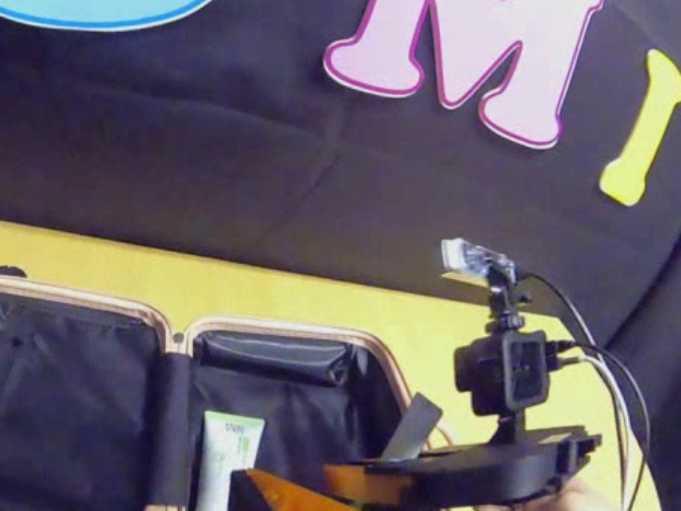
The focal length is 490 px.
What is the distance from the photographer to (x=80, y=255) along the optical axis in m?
0.57

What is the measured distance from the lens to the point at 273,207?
0.60 meters

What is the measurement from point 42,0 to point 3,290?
0.33m

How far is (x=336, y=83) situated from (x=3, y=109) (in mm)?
366

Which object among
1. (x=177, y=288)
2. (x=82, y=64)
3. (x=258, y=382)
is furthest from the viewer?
(x=177, y=288)

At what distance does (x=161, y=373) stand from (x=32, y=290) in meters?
0.17

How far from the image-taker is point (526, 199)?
2.267ft

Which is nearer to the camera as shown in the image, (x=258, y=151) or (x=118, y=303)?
(x=118, y=303)

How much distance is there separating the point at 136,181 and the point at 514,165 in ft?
1.66

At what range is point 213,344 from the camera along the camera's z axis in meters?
0.46

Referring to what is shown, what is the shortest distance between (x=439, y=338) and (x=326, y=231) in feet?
0.87

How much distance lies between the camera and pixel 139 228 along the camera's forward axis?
583 millimetres

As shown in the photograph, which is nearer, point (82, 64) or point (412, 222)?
point (82, 64)

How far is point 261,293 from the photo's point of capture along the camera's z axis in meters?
0.66

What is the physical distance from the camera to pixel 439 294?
0.81m

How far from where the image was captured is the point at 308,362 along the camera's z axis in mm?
509

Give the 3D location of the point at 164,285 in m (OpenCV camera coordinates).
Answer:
(-0.225, 0.045, 0.592)

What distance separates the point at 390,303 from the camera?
0.77m

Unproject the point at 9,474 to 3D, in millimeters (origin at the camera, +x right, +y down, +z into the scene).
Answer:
(-222, 191, 258)

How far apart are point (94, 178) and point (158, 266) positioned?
174 mm

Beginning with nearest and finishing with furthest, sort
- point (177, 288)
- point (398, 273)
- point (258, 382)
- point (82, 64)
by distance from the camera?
point (82, 64) → point (258, 382) → point (177, 288) → point (398, 273)

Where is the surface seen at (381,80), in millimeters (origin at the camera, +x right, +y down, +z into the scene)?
(60, -208, 501)
